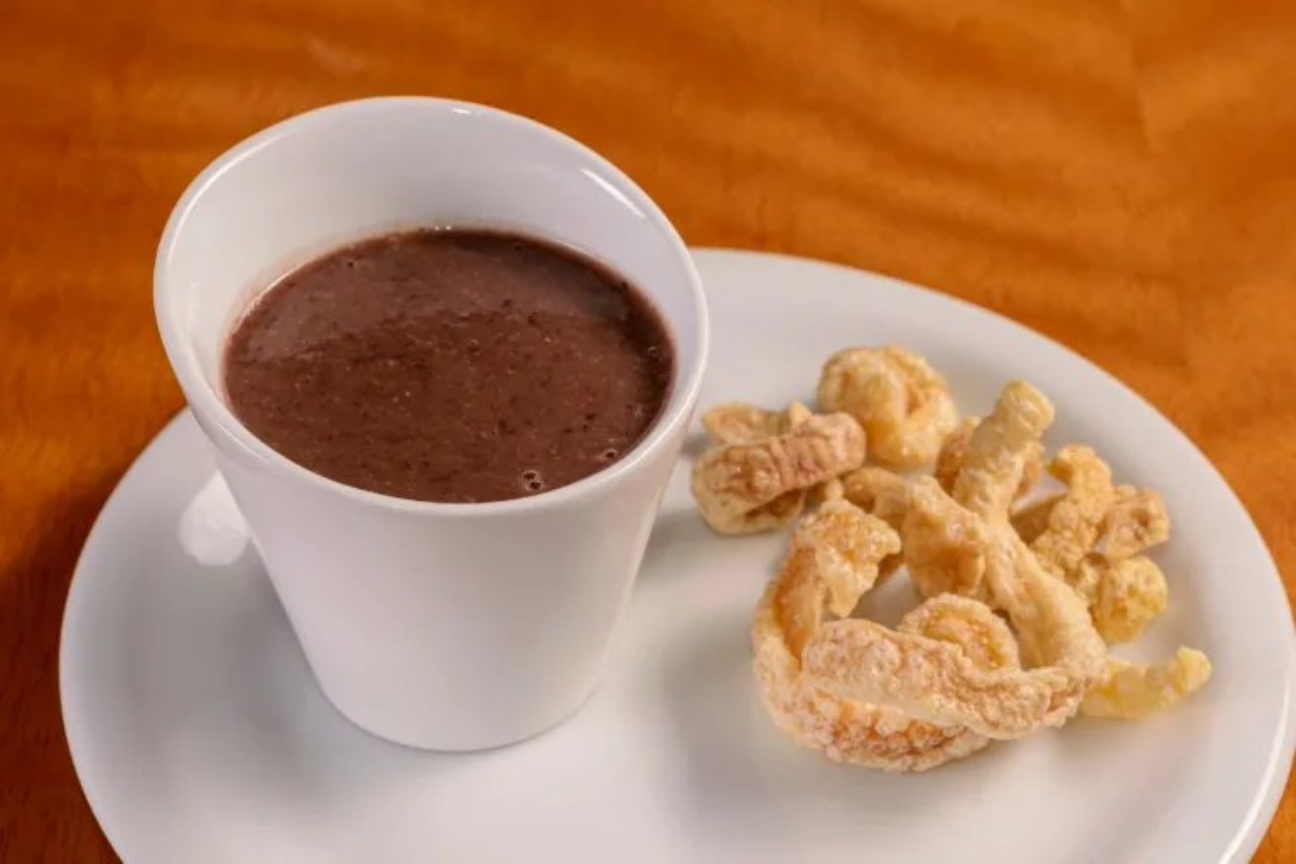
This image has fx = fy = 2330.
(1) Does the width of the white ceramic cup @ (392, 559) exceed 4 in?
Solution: No
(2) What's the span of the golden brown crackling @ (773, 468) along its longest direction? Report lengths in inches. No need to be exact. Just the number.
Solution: 1
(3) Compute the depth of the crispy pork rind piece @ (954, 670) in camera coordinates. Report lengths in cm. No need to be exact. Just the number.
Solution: 33
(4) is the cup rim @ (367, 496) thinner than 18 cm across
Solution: Yes
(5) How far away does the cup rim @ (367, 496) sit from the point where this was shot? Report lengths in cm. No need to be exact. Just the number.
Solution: 31
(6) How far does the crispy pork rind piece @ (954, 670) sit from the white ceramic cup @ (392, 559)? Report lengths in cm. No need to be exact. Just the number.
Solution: 8
